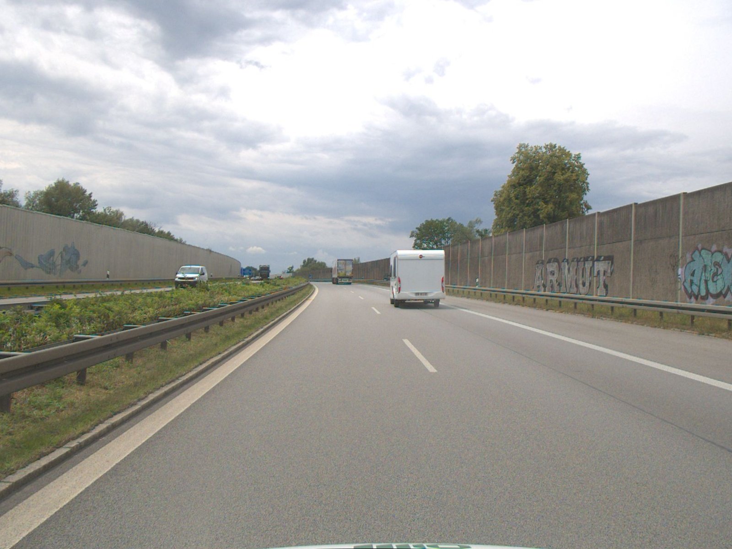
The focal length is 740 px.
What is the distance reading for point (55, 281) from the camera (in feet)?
138

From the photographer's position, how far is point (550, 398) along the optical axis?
362 inches

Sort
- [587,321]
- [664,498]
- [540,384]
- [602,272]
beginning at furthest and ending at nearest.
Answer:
1. [602,272]
2. [587,321]
3. [540,384]
4. [664,498]

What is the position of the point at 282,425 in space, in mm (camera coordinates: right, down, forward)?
(-858, 1494, 7672)

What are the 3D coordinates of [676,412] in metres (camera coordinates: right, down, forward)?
(3.47, 1.47, 8.22)

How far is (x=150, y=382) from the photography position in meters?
9.53

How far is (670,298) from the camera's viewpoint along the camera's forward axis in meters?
26.4

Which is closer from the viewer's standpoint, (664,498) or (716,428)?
(664,498)

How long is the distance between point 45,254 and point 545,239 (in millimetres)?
29933

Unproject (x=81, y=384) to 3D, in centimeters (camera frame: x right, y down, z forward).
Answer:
(-341, 126, 889)

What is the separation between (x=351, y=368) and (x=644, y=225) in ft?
66.2

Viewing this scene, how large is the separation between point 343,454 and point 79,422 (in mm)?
2655

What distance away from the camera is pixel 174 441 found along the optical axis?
6863 mm

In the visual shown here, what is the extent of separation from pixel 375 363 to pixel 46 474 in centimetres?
769

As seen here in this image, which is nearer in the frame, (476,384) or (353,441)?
(353,441)

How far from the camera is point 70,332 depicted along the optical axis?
32.3ft

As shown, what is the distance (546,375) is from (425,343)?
5450 mm

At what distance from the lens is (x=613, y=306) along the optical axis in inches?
1093

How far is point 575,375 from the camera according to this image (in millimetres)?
11200

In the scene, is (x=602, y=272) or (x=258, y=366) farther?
(x=602, y=272)

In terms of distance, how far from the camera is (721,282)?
2305cm

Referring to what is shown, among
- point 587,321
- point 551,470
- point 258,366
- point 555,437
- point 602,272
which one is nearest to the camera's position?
point 551,470

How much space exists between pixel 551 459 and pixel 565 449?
1.47 feet
